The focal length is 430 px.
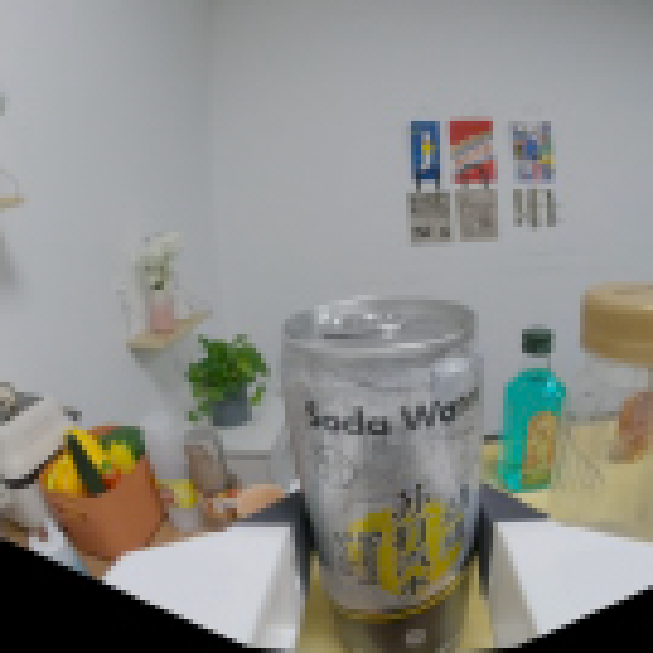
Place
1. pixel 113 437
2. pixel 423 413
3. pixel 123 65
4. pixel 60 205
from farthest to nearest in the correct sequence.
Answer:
pixel 123 65
pixel 60 205
pixel 113 437
pixel 423 413

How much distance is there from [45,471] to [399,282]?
1646mm

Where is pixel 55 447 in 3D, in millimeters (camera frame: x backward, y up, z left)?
(-619, -228, 493)

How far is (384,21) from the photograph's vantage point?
159.6cm

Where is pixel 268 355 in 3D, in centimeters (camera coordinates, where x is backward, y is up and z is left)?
(-211.0, -14.9, 29.4)

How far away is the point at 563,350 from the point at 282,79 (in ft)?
6.323

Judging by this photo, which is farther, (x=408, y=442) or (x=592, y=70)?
(x=592, y=70)

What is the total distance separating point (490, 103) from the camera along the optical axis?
163.4cm

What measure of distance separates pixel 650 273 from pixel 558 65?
1.186 metres

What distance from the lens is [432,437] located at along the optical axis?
0.279 ft

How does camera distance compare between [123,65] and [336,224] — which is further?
[336,224]

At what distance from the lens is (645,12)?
1304 mm

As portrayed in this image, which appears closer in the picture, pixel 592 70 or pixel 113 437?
pixel 113 437

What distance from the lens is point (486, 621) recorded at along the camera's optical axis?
5.57 inches

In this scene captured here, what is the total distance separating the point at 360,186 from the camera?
1.828 metres

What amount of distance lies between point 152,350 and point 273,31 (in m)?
1.558

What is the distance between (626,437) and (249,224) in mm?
1970

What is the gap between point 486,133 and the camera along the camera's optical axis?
1674 mm

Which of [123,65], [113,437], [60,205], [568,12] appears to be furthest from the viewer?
[568,12]

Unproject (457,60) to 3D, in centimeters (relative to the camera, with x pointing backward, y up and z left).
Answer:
(-160.1, 122.4, -57.3)

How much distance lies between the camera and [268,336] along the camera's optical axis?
6.837 feet

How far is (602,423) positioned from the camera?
0.107 meters

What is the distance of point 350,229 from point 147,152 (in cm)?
96.4
